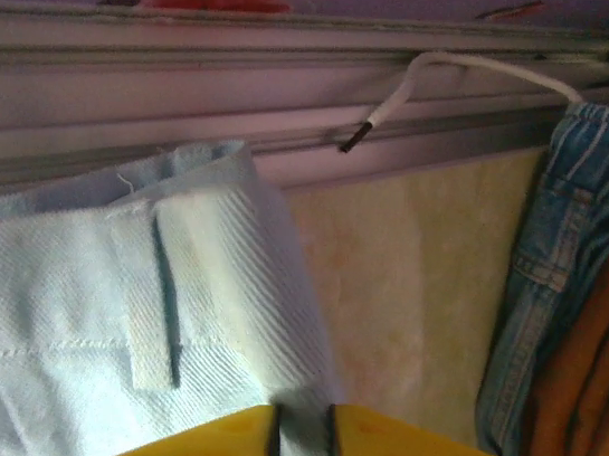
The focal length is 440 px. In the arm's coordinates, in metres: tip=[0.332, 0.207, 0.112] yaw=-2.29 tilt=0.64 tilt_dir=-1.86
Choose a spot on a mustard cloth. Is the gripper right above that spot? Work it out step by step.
Mustard cloth: pixel (601, 363)
Spot straight below the gripper: (304, 399)
Gap right in the image ≈ 0.233 m
Gap up in the image ≈ -0.071 m (as if seen from straight overhead; perspective puts the point's pixel above the landing spot)
Image right, in the arm's axes = (cos(yaw), sin(yaw)) = (cos(-2.29), sin(-2.29)) = (-0.659, -0.752)
Image up, in the arm's axes = (-sin(yaw), cos(yaw)) = (0.752, -0.659)
Move = gap right × image right + gap up × image up = 0.233 × (-0.659, -0.752) + (-0.071) × (0.752, -0.659) = (-0.207, -0.128) m
Goal = tip + move = (0.332, 0.207) + (-0.207, -0.128) = (0.125, 0.079) m
Length of the move = √((-0.207)² + (-0.128)²) = 0.243 m
Lined up (within 0.02 m)? 0.243 ≥ 0.02, so no
